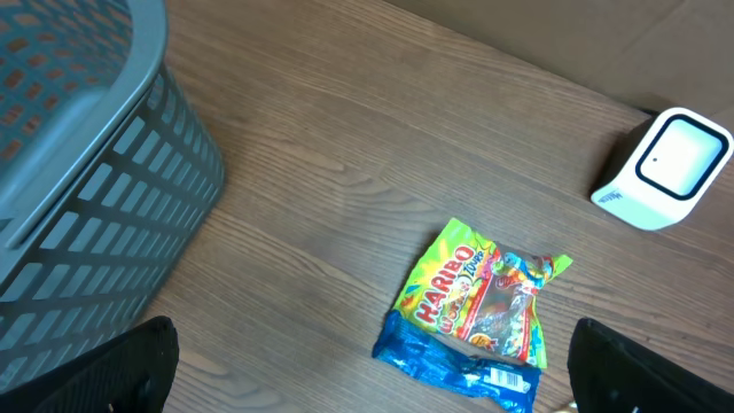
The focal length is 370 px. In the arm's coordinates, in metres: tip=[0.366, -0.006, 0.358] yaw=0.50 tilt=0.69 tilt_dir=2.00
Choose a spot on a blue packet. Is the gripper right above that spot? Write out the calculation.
Blue packet: pixel (477, 378)
Spot straight below the gripper: (348, 303)
Gap right in the picture: about 0.140 m
Gap up in the picture: about -0.077 m
Picture right, in the arm's axes = (cos(yaw), sin(yaw)) = (cos(0.50), sin(0.50)) = (0.878, 0.479)
Picture up, in the arm's axes = (-sin(yaw), cos(yaw)) = (-0.479, 0.878)
Move = gap right * picture right + gap up * picture up = 0.140 * (0.878, 0.479) + (-0.077) * (-0.479, 0.878) = (0.160, -0.001) m
Goal = tip + move = (0.366, -0.006) + (0.160, -0.001) = (0.526, -0.007) m
Length of the move = sqrt(0.160^2 + (-0.001)^2) = 0.160 m
Lined up (within 0.02 m)? 0.160 >= 0.02, so no
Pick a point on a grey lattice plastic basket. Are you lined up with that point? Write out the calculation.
Grey lattice plastic basket: pixel (112, 173)
Spot straight below the gripper: (348, 303)
Gap right in the picture: about -0.157 m
Gap up in the picture: about 0.087 m
Picture right, in the arm's axes = (cos(yaw), sin(yaw)) = (cos(0.50), sin(0.50)) = (0.878, 0.479)
Picture up, in the arm's axes = (-sin(yaw), cos(yaw)) = (-0.479, 0.878)
Move = gap right * picture right + gap up * picture up = -0.157 * (0.878, 0.479) + 0.087 * (-0.479, 0.878) = (-0.180, 0.001) m
Goal = tip + move = (0.366, -0.006) + (-0.180, 0.001) = (0.186, -0.005) m
Length of the move = sqrt((-0.180)^2 + 0.001^2) = 0.180 m
Lined up (within 0.02 m)? 0.180 >= 0.02, so no
